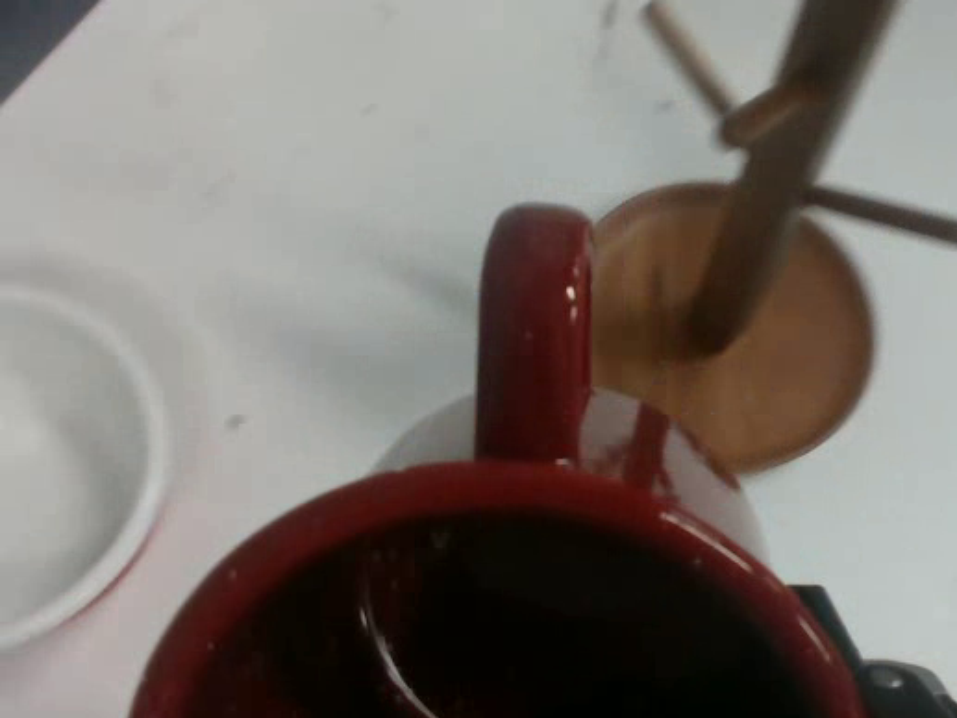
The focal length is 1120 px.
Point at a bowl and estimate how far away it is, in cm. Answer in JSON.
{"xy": [65, 463], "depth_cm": 46.2}
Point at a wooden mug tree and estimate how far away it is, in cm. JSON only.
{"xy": [763, 278], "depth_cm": 45.7}
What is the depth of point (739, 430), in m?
0.505
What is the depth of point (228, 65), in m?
0.550
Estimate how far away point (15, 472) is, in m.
0.459
